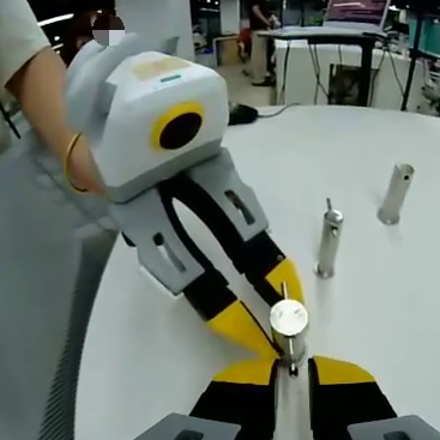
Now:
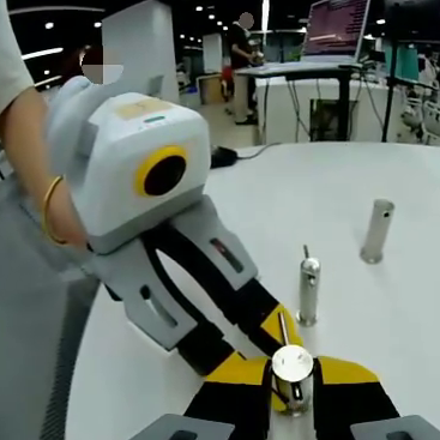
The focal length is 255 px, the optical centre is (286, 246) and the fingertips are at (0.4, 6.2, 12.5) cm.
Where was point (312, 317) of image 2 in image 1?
[330, 269]
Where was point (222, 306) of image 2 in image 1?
[231, 255]
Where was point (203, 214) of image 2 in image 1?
[220, 166]
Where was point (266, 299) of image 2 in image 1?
[274, 252]
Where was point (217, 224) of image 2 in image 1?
[233, 177]
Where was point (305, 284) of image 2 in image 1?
[327, 235]
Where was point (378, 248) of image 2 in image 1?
[395, 210]
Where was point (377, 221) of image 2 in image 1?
[396, 183]
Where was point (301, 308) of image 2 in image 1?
[320, 260]
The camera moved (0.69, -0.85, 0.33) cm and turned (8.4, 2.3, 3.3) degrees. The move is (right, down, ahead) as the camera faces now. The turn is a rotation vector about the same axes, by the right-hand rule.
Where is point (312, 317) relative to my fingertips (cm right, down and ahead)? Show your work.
In image 1: (330, 269)
Lens distortion: too large to triangulate
Estimated depth ≈ 19.2 cm
Right of the camera ≈ 2.0 cm
Down from the camera ≈ 5.5 cm
From the fingertips = (right, down, depth) − fingertips = (2.0, 5.5, 19.2) − (0.4, 6.2, 12.5) = (1.6, -0.7, 6.7) cm
Between the fingers? no
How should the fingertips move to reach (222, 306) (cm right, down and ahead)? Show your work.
In image 1: (231, 255)
Lens distortion: too large to triangulate
Estimated depth ≈ 14.4 cm
Right of the camera ≈ -3.8 cm
Down from the camera ≈ 3.5 cm
From the fingertips = (right, down, depth) − fingertips = (-3.8, 3.5, 14.4) − (0.4, 6.2, 12.5) = (-4.2, -2.7, 1.9) cm
Between the fingers? no
